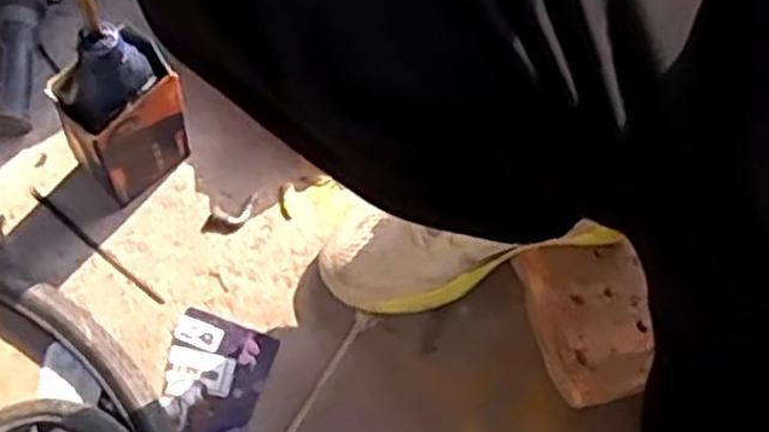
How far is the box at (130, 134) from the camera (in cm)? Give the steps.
Edges: (77, 60), (165, 180)
Actual span ~ 11.3 cm
Apparent span = sqrt((165 - 77)**2 + (180 - 60)**2) = 149 px
Focal length ~ 910 px
Distance = focal length * actual span / apparent span = 910 * 11.3 / 149 = 69.0 cm
